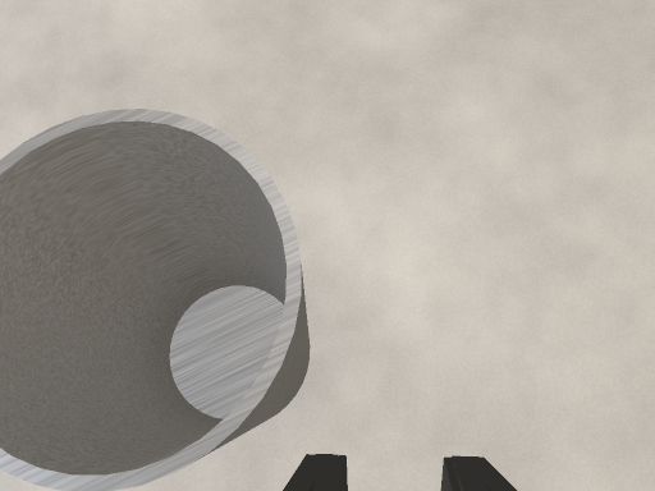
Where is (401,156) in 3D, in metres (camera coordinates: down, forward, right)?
(-0.036, 0.253, 0.030)

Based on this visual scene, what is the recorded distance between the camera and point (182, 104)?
0.882 feet

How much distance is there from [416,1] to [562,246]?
123mm

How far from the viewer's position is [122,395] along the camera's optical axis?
0.613 ft

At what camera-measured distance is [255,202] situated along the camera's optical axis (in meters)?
0.147

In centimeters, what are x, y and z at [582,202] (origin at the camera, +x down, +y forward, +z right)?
(-1.6, 24.0, 9.8)

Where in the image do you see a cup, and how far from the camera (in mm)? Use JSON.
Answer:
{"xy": [141, 299], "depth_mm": 208}

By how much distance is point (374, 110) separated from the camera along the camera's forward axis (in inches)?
10.22

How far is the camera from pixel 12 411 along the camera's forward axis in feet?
0.445

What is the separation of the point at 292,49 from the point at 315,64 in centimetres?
1.3

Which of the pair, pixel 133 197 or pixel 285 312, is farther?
pixel 133 197

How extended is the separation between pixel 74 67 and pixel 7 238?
0.520 ft

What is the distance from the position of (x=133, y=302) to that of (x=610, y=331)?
16.8 centimetres

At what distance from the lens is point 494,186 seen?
246 millimetres

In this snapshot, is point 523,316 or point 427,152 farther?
point 427,152

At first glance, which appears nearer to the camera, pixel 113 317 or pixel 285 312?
pixel 285 312

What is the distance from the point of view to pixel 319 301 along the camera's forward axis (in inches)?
9.41

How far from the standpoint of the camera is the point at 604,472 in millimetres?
213
